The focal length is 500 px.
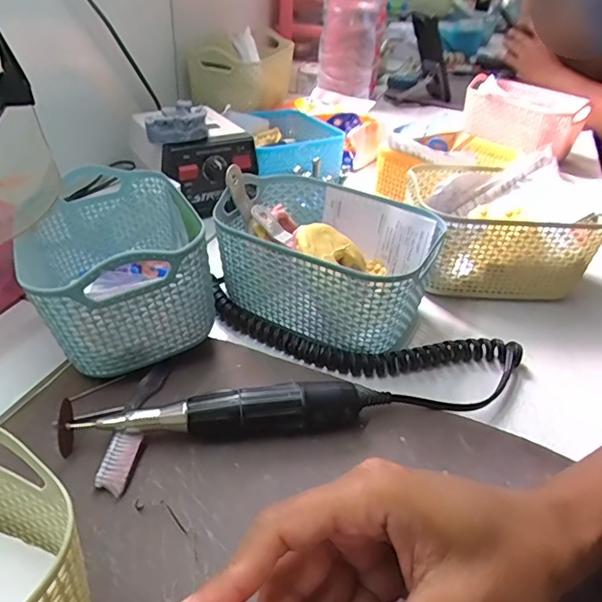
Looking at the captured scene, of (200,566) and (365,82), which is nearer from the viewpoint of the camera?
(200,566)

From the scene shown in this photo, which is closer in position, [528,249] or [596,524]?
[596,524]

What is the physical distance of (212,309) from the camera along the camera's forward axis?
351 millimetres

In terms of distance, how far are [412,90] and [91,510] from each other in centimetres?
104.2

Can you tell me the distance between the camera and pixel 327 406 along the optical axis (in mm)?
305

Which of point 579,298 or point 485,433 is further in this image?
point 579,298

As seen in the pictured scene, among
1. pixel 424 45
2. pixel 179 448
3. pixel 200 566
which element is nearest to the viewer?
pixel 200 566

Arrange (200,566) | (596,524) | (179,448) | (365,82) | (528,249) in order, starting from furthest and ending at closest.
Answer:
(365,82), (528,249), (179,448), (200,566), (596,524)

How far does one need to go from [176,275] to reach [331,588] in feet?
0.641

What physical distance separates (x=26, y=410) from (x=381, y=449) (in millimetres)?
230

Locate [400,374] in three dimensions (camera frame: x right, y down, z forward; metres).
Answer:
(0.074, 0.055, 0.370)

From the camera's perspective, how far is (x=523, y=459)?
30.7 centimetres

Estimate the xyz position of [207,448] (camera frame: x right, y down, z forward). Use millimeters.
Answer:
(-57, 90, 305)

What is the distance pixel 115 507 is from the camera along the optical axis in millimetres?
269

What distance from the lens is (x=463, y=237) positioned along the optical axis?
406 millimetres

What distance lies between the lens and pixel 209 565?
9.75 inches

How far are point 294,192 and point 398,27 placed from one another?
1.202 meters

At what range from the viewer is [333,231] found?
0.394 m

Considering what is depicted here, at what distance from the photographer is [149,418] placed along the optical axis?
0.967 feet

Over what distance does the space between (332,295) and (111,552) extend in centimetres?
20.1

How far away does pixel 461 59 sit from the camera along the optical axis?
1.225 meters

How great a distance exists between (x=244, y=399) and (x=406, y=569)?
5.75 inches

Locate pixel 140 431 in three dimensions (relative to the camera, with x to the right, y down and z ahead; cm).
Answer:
(-9.7, 7.9, 30.0)
